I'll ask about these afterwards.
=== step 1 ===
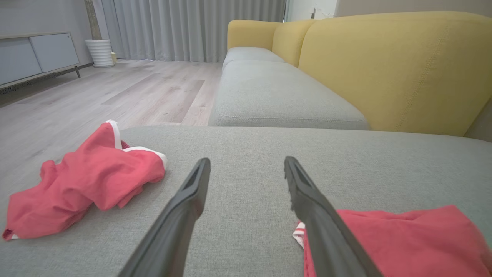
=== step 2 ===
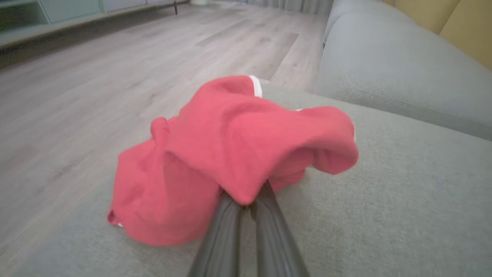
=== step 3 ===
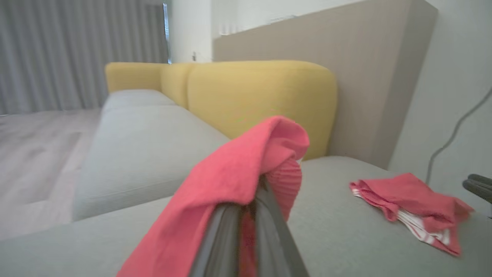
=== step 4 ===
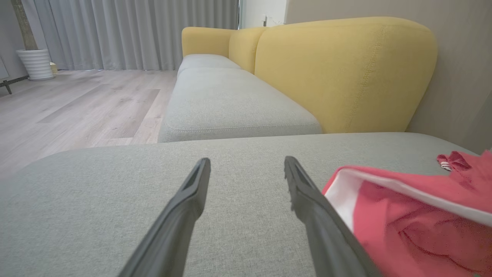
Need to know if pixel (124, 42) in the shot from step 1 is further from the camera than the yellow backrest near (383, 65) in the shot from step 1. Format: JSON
{"value": true}

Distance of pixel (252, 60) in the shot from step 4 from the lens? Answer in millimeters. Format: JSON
{"value_mm": 1592}

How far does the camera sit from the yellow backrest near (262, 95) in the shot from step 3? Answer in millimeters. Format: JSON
{"value_mm": 698}

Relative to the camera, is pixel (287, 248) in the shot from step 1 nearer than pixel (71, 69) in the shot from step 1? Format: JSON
{"value": true}

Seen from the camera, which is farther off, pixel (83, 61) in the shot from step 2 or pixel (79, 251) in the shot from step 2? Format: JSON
{"value": "pixel (83, 61) in the shot from step 2"}

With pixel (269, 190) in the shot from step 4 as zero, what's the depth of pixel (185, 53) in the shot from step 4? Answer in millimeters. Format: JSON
{"value_mm": 2313}

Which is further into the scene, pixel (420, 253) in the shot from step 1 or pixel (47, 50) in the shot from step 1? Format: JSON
{"value": "pixel (47, 50) in the shot from step 1"}

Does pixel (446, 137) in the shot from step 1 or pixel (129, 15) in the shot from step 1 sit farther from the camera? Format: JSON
{"value": "pixel (129, 15) in the shot from step 1"}

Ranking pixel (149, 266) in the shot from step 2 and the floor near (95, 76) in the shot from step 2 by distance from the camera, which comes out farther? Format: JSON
{"value": "floor near (95, 76) in the shot from step 2"}

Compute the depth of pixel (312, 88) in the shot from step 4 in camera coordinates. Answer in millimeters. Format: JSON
{"value_mm": 795}

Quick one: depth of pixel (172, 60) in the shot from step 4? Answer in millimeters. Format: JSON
{"value_mm": 3334}

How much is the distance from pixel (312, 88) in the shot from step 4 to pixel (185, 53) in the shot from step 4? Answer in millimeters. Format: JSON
{"value_mm": 2367}

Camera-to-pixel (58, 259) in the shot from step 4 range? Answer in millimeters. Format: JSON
{"value_mm": 177}

